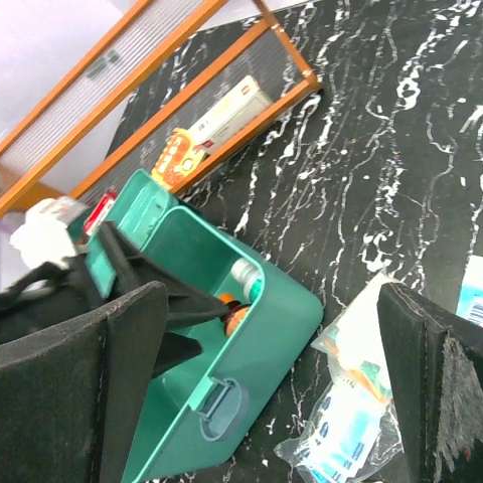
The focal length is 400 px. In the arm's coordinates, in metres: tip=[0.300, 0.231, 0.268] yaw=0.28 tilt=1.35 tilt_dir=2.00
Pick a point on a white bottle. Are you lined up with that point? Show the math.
White bottle: pixel (247, 274)
Where the gripper would land if it went straight down: (429, 364)
Error right in the picture ≈ -0.165 m
Error up in the picture ≈ 0.100 m
Picture right, in the arm's axes = (cos(yaw), sin(yaw)) = (cos(0.28), sin(0.28)) = (0.961, 0.276)
Picture up, in the arm's axes = (-sin(yaw), cos(yaw)) = (-0.276, 0.961)
Move = error right × picture right + error up × picture up = -0.165 × (0.961, 0.276) + 0.100 × (-0.276, 0.961) = (-0.186, 0.051) m
New position = tip + move = (0.300, 0.231) + (-0.186, 0.051) = (0.114, 0.282) m
Length of the move = √((-0.186)² + 0.051²) = 0.193 m
Lined up (within 0.02 m)? 0.193 ≥ 0.02, so no
